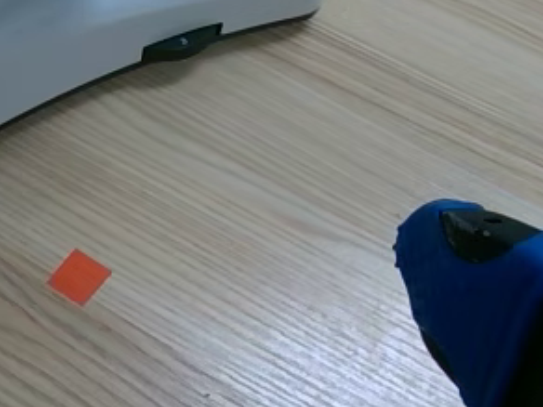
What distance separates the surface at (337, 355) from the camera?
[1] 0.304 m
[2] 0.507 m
1

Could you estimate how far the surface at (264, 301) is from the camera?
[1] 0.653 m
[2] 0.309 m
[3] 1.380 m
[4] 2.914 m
2

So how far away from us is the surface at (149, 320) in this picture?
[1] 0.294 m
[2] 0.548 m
1

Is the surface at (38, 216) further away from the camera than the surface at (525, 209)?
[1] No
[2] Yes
1

